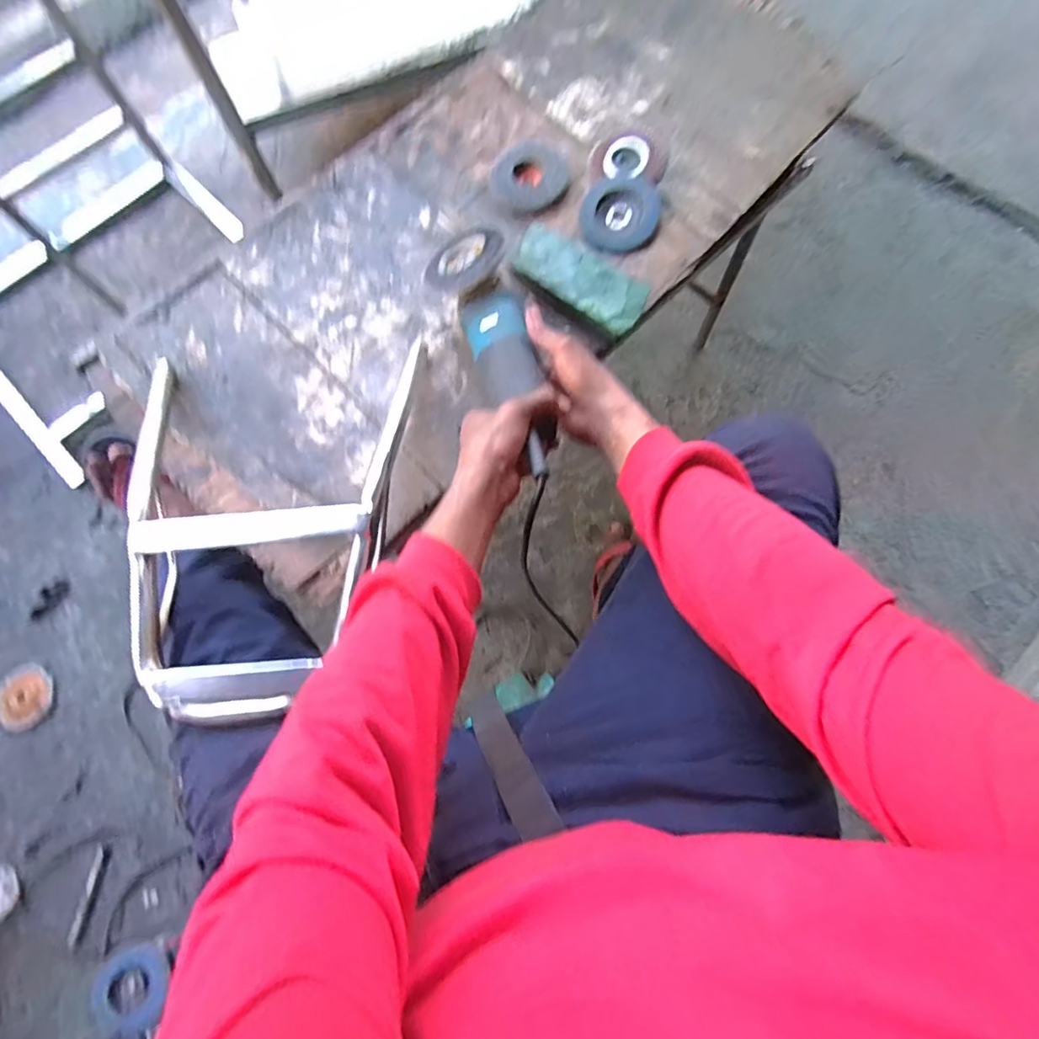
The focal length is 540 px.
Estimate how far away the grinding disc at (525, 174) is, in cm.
66.5
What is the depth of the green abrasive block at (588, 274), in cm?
61.2
